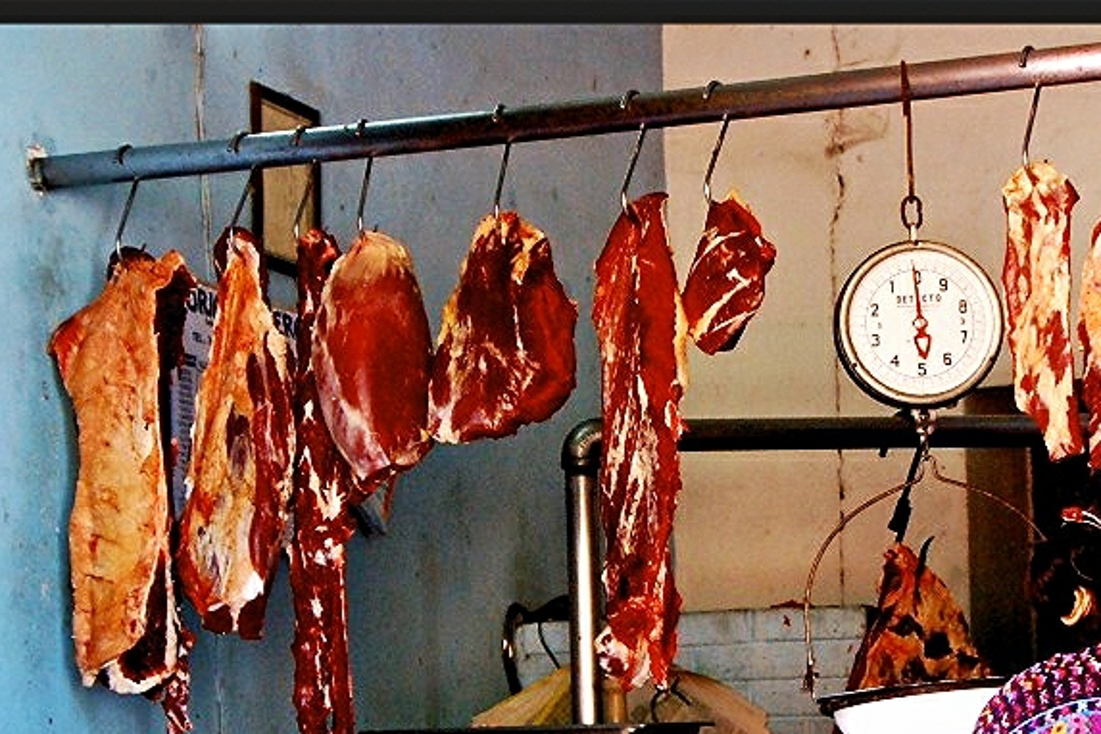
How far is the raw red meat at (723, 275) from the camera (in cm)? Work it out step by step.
Edges: (748, 207), (704, 354)
Physical span ≈ 31.2 cm
Apparent span = √((748 - 704)² + (354 - 207)²) = 153 px
Focal length ≈ 2050 px
Depth = focal length · physical span / apparent span = 2050 · 31.2 / 153 = 418.0 cm
